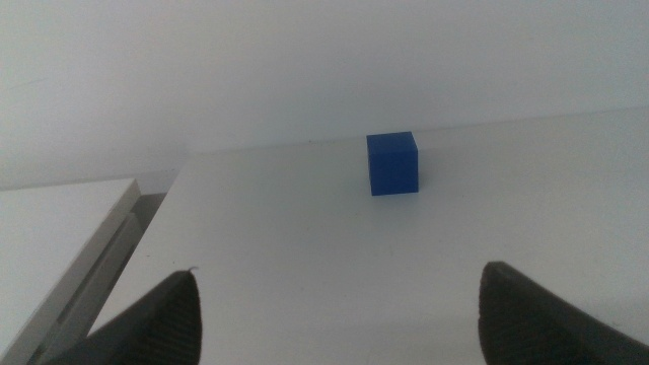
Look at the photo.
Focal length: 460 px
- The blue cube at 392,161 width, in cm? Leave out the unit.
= 5.0
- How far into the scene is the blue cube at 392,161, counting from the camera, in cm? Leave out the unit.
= 48.8
